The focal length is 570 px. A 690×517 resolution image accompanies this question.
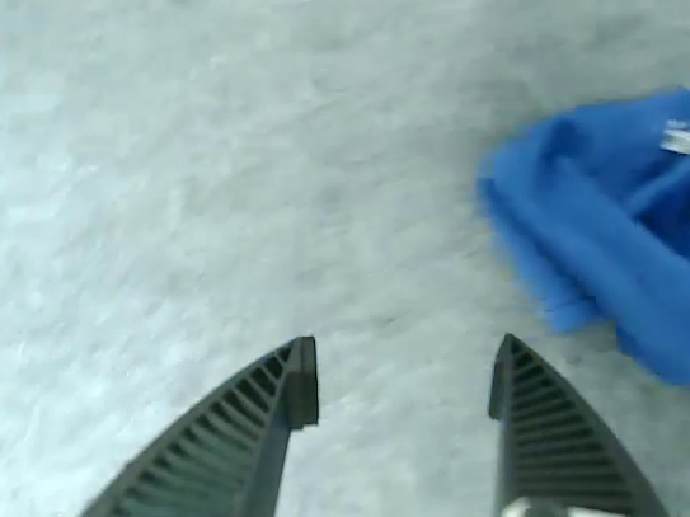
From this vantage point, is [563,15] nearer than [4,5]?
Yes

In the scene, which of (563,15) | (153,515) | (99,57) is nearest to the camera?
(153,515)

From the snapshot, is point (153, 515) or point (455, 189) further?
point (455, 189)

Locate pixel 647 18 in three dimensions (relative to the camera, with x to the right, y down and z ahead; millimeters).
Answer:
(138, -110, 262)

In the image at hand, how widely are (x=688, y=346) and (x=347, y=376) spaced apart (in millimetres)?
148

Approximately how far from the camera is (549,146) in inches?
10.06

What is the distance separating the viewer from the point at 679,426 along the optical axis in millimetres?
261

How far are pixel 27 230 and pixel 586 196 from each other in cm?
27.2

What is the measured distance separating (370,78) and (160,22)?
110mm

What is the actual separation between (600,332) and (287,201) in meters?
0.159

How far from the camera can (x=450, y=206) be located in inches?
10.71

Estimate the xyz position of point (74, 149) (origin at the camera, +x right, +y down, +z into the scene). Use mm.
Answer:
(-137, -56, 294)

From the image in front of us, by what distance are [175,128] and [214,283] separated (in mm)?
80

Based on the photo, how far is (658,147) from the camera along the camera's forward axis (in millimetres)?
257

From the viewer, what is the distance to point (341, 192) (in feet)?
0.910

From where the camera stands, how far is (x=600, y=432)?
0.315 ft

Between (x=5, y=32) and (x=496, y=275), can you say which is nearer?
(x=496, y=275)

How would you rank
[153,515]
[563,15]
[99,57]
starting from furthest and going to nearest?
[99,57], [563,15], [153,515]

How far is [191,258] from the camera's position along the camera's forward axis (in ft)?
0.940

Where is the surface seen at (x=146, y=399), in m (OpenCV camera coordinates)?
(-0.099, 0.071, 0.290)

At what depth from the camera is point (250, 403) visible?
0.108 meters

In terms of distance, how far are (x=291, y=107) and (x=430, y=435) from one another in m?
0.172

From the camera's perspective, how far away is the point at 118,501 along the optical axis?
8.2 centimetres
